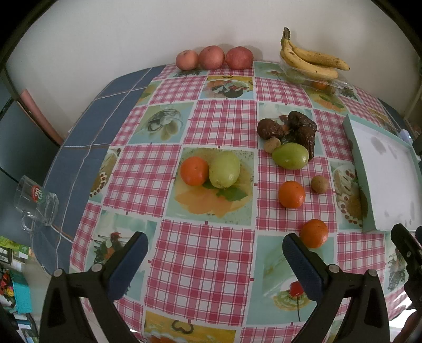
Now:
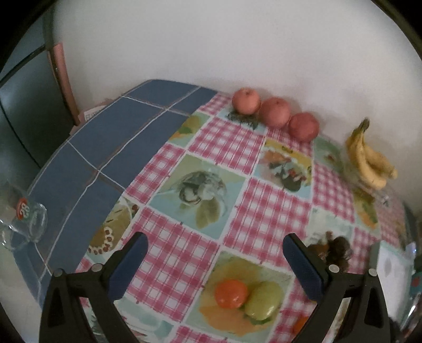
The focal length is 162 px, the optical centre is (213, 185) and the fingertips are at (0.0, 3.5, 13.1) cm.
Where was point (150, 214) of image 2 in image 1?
[129, 148]
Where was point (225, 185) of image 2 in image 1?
[179, 111]
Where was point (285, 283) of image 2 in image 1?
[250, 158]
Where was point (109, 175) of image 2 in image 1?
[98, 143]
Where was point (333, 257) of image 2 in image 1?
[295, 132]
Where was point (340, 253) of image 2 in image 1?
[298, 123]
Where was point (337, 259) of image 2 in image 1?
[298, 131]
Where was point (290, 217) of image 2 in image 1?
[237, 113]
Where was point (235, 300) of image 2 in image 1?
[195, 170]
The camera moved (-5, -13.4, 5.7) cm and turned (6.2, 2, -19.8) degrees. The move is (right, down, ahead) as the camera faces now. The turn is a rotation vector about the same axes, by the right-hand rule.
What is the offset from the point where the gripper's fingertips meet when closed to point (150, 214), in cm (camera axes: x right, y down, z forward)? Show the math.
Match in image 1: (129, 148)
Lens distortion: too large to triangulate
Depth ≈ 21.8 cm
Right of the camera ≈ -9.1 cm
Down from the camera ≈ 4.2 cm
Offset = (right, down, depth) − fingertips = (-9.1, 4.2, 21.8) − (0.0, 3.5, 13.1) = (-9.1, 0.7, 8.7) cm
Between the fingers? no
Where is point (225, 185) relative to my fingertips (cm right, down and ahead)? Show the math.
Match in image 1: (179, 111)
Lens distortion: too large to triangulate
Depth ≈ 25.7 cm
Right of the camera = (x − centre x) × depth / focal length = (225 − 213) × 25.7 / 162 = 1.9 cm
Down from the camera = (y − centre y) × depth / focal length = (185 − 185) × 25.7 / 162 = 0.0 cm
Offset = (right, down, depth) − fingertips = (1.9, 0.0, 25.7) − (0.0, 3.5, 13.1) = (1.9, -3.5, 12.6) cm
Between the fingers? no
